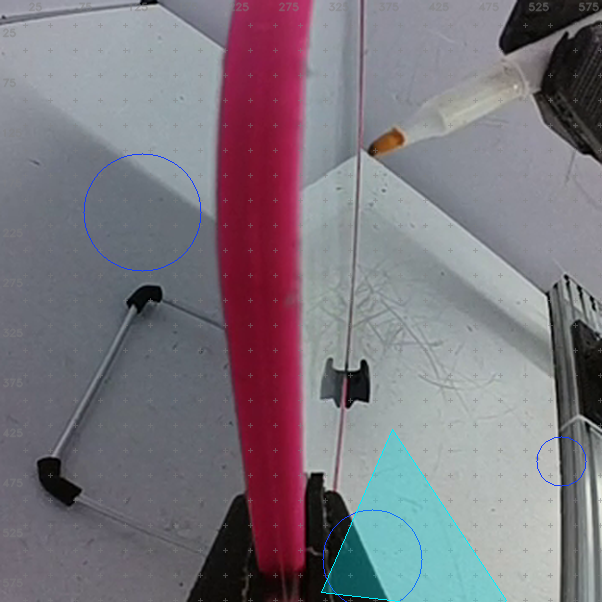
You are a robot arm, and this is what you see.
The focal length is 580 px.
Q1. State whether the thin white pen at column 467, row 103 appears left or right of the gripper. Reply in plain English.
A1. From what I can see, right.

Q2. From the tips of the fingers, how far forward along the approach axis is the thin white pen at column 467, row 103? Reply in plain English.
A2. 4.8 cm along the approach axis.

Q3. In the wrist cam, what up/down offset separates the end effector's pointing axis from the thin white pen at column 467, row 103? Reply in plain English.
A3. Nudge it 6.0 cm up.

